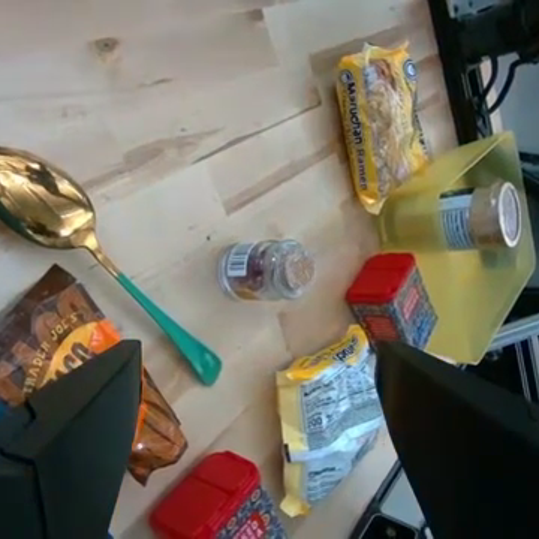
Suppose the left side of the image were blacked out. Would the spoon at (x=33, y=196) be hidden?
Yes.
A point one quarter of the way from the spoon at (x=33, y=196) toward the green handle at (x=204, y=360) lies on which side of the spoon at (x=33, y=196), left or right?
Right.
Should a planner that only sees the right half of the picture be able to grasp the snack bag at (x=387, y=147)?
Yes.
To tow the snack bag at (x=387, y=147) toward the nearer side edge of the picture, do you pull it right?
Yes.
